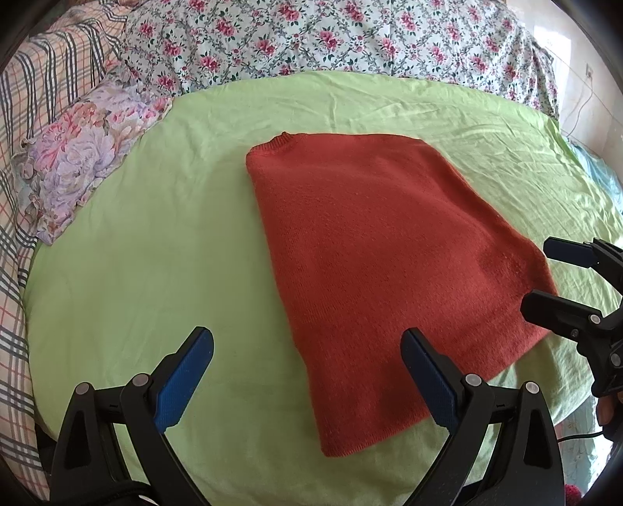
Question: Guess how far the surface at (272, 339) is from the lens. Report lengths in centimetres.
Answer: Roughly 17.0 centimetres

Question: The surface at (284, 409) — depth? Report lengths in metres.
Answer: Roughly 0.140 metres

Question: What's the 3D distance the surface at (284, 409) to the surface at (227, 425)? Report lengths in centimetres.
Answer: Roughly 4.3 centimetres

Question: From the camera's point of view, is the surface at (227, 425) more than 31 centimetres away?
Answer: No

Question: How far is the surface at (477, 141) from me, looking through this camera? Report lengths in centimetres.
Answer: Roughly 32.5 centimetres

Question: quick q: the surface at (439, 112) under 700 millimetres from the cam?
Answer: Yes

